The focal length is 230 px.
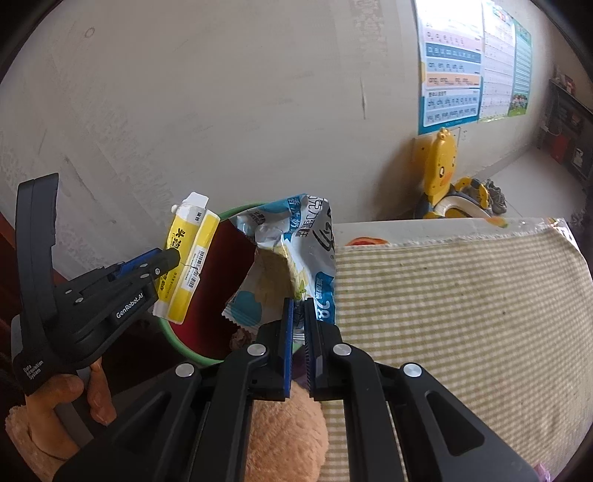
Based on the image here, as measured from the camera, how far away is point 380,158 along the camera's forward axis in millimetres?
544

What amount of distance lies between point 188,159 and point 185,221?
0.754ft

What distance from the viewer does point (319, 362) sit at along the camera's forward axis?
0.07 meters

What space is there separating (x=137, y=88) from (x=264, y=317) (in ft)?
1.28

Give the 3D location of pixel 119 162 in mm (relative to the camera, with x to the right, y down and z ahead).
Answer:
(-319, -158, 297)

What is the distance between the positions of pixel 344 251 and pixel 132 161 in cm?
39.1

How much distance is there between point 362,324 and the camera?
9.19 inches

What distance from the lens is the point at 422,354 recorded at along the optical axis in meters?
0.20

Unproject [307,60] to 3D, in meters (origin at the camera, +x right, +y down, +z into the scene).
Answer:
(0.019, -0.339, 0.304)

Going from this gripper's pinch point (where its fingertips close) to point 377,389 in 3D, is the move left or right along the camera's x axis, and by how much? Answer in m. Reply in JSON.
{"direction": "right", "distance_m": 0.022}

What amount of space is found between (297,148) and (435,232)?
0.31 metres

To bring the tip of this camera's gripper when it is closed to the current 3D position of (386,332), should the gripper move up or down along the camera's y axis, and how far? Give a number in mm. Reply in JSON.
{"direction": "down", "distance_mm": 52}

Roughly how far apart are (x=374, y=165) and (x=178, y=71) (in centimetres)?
50.7

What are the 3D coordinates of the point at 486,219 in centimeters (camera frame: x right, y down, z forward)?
(30.2, -5.0, 26.9)

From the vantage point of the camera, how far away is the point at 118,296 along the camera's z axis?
0.10 m

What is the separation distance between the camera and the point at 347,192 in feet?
1.94

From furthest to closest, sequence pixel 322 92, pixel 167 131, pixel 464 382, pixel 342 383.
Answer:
1. pixel 322 92
2. pixel 167 131
3. pixel 464 382
4. pixel 342 383

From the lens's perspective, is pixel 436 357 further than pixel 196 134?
No

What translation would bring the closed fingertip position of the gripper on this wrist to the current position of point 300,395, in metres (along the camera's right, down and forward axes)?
(0.002, 0.103, 0.058)

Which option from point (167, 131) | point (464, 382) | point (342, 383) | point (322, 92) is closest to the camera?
point (342, 383)

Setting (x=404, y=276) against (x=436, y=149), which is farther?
(x=436, y=149)

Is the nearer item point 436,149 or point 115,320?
point 115,320

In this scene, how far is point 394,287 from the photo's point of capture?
0.25 m

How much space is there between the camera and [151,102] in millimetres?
254

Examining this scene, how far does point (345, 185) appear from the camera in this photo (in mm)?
567

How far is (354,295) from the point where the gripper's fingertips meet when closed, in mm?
144

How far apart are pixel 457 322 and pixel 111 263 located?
68.5 centimetres
